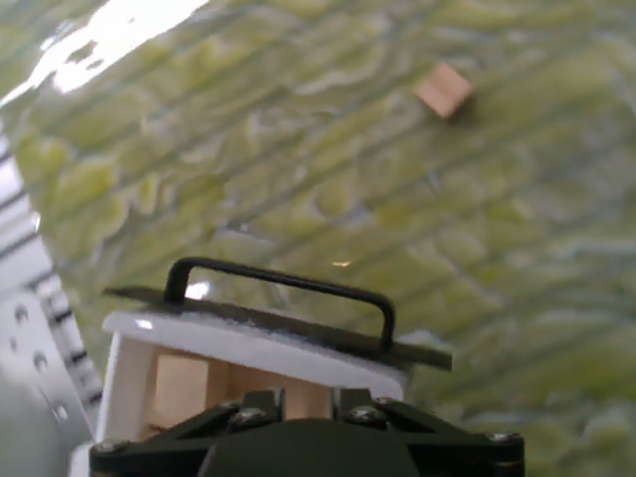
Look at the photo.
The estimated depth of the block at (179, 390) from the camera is 32.2 cm.
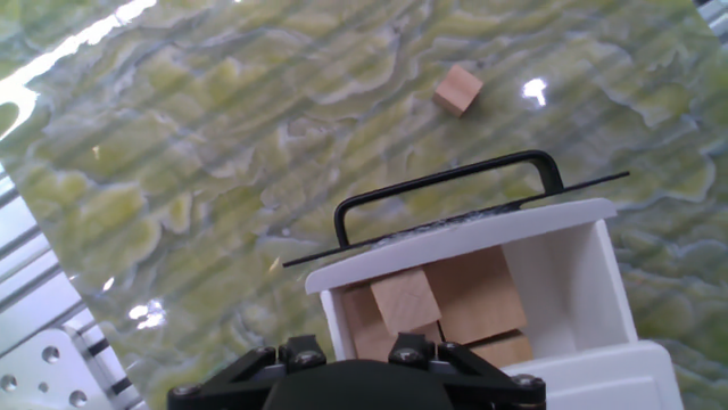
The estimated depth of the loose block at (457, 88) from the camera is 43.7 cm.
